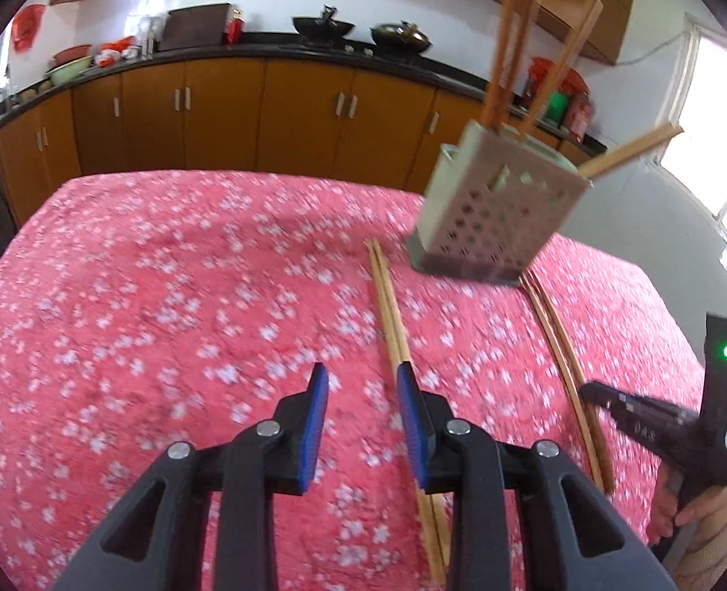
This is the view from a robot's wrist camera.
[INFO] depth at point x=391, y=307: 229 millimeters
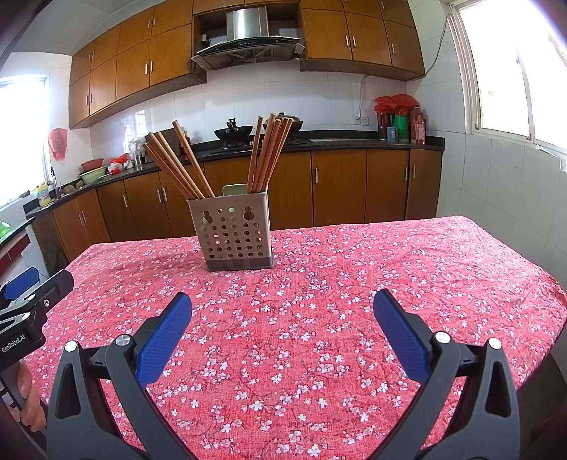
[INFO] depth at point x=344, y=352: 220 millimeters
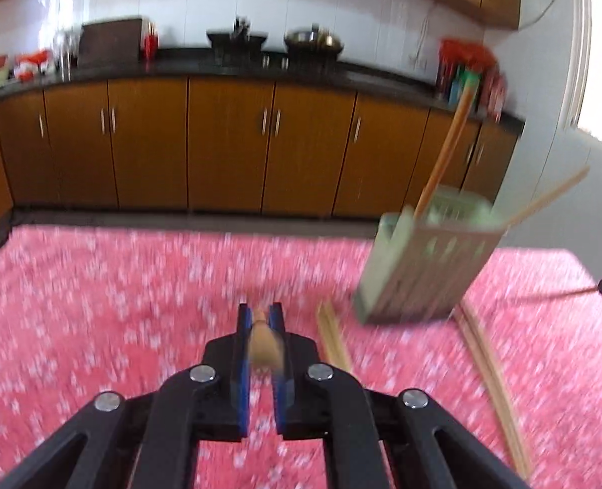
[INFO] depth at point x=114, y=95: 1074 millimeters
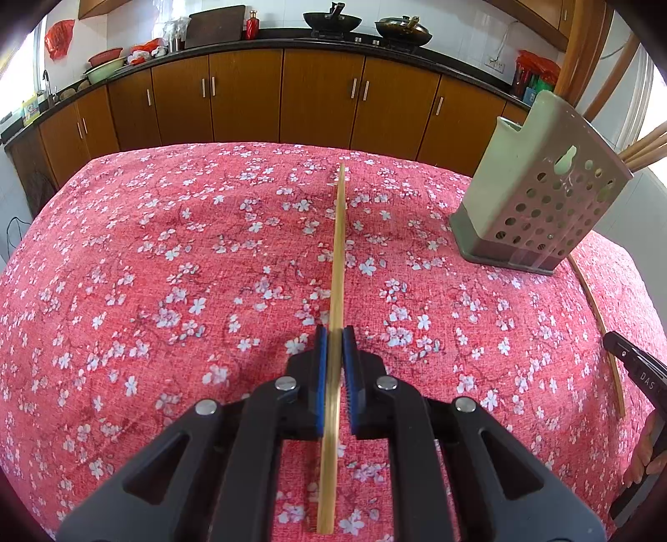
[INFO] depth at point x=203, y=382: 104 millimeters
